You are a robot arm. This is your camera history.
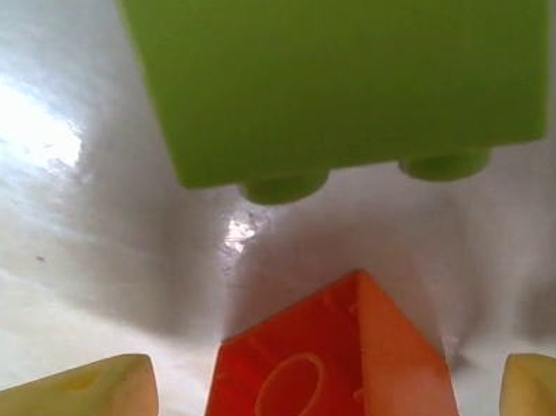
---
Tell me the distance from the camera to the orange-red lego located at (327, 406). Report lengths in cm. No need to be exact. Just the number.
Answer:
8
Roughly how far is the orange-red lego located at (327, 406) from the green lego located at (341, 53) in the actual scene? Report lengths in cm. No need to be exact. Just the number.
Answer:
5
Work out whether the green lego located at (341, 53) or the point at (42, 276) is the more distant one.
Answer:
point at (42, 276)
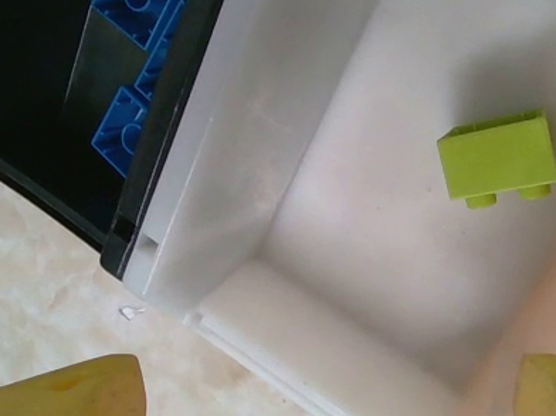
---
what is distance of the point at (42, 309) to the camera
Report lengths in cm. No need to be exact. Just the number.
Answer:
32
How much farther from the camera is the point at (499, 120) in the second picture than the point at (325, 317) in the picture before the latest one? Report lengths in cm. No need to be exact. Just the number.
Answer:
8
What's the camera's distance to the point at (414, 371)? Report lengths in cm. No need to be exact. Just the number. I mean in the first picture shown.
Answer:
9
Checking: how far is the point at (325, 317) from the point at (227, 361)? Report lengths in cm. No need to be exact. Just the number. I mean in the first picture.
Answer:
2
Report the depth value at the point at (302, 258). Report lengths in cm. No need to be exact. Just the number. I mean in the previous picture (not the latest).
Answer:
9
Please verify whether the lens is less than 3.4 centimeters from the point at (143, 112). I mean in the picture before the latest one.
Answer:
no
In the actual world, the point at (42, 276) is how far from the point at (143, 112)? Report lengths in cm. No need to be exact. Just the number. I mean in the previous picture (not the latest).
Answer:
4
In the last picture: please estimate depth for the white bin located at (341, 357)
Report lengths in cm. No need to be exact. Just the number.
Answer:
21
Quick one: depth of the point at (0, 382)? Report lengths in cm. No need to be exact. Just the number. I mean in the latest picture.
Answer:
35
